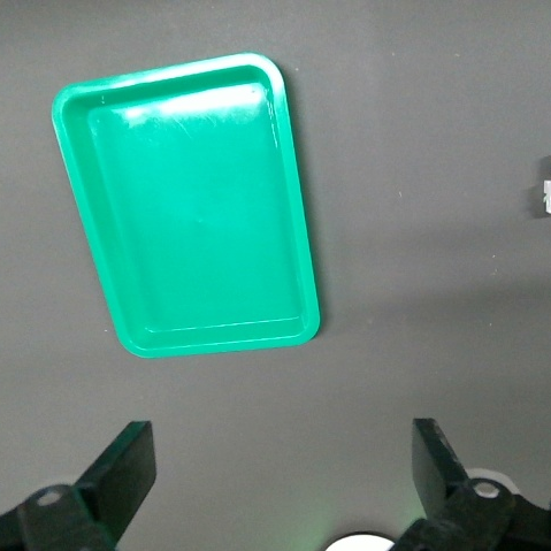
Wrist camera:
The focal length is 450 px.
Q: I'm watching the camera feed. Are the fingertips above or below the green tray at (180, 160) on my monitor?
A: below
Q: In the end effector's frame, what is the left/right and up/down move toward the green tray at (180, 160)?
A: left: 0.146 m, then up: 0.172 m
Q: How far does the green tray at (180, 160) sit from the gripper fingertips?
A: 0.436 m
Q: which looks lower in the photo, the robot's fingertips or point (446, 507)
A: point (446, 507)
